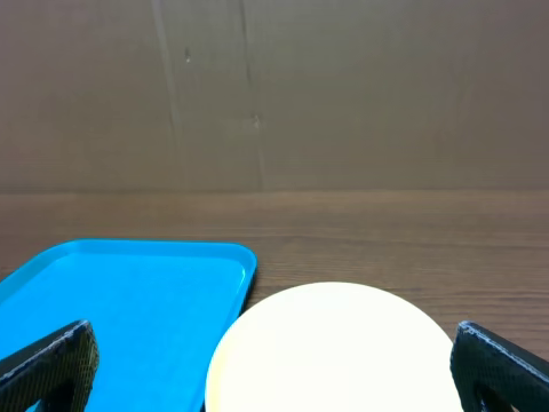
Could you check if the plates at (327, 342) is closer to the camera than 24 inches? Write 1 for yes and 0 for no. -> 1
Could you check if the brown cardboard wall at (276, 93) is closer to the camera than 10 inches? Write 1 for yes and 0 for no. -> 0
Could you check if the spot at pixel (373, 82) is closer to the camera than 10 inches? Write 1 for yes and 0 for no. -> 0
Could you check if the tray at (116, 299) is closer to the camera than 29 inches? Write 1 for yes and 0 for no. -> 1
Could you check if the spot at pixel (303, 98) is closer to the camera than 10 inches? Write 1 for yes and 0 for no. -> 0
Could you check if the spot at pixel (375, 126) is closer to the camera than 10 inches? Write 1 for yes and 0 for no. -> 0
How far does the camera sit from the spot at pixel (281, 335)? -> The depth is 12.8 inches.
